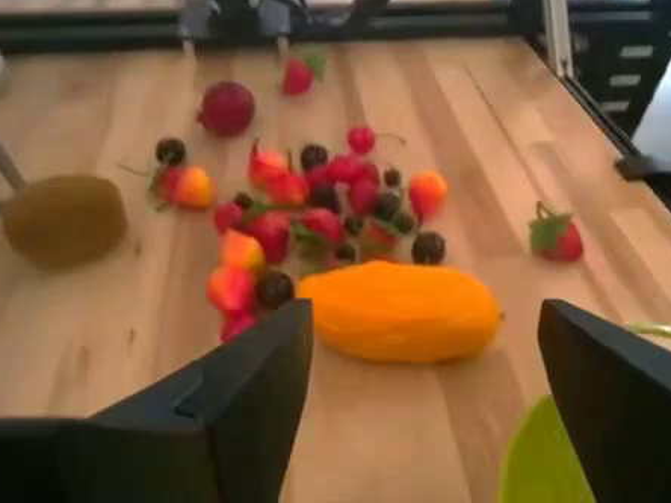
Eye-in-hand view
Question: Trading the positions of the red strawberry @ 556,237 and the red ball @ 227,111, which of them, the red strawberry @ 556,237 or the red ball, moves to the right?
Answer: The red ball.

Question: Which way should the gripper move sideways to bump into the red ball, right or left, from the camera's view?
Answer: Left.

